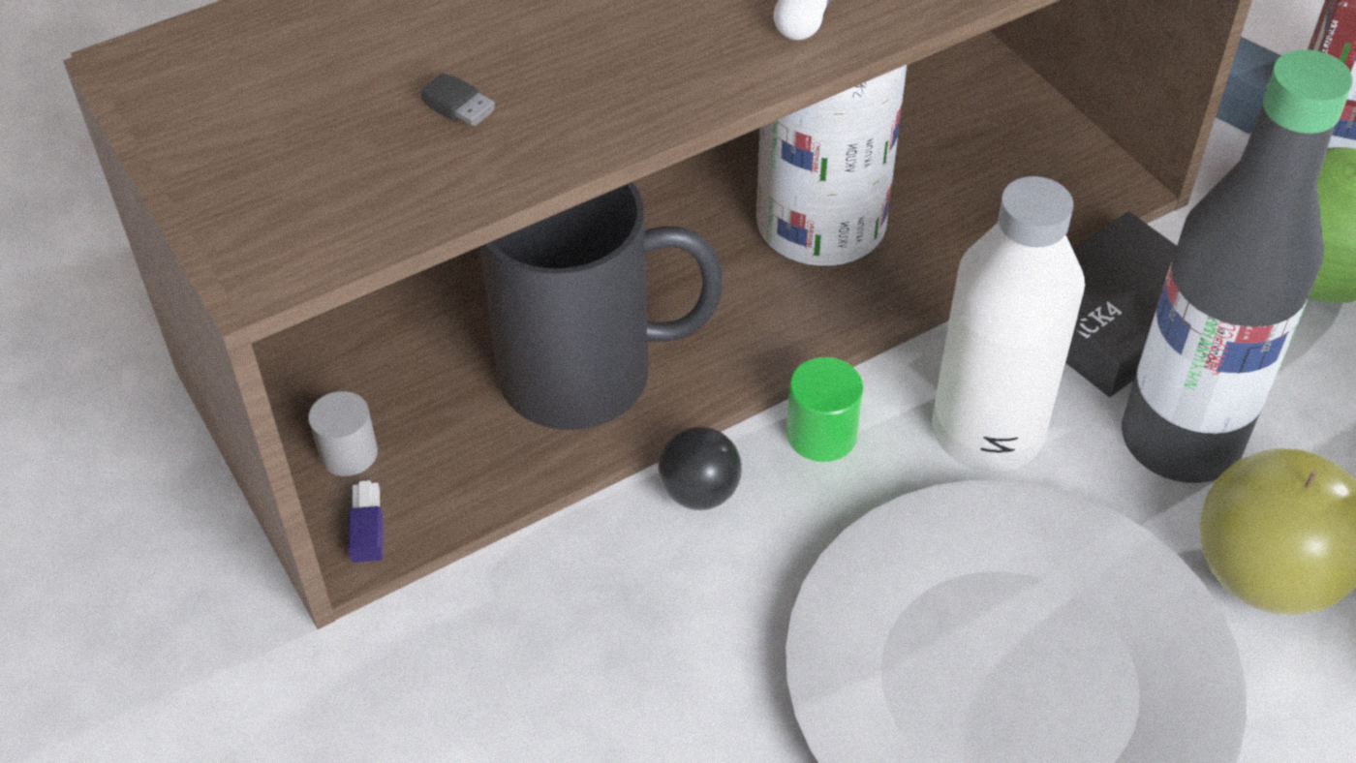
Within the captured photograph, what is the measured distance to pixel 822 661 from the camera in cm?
75.7

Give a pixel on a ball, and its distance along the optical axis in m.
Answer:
[699,468], 0.796 m

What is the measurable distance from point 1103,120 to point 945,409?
24.5 cm

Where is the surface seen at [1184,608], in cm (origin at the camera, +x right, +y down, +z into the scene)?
(22.7, 10.2, 77.2)

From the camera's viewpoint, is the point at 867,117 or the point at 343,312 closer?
the point at 867,117

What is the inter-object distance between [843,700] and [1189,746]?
0.148m

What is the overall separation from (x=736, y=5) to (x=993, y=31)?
334mm

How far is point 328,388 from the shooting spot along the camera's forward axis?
2.828 feet

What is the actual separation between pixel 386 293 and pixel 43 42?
31.9 cm

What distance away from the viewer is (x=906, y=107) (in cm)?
99.2

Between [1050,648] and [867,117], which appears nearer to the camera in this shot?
[1050,648]

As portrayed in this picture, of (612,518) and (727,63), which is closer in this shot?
(727,63)

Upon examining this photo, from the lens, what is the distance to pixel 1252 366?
76.5 cm

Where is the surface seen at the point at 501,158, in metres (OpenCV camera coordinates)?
(-0.070, -0.089, 0.685)

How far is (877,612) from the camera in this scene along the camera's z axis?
779 millimetres

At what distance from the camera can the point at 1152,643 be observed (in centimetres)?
76.8

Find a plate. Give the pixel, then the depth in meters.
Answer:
(1010, 637), 0.775 meters

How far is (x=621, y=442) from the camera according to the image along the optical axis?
83.9 centimetres

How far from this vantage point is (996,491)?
0.811 m
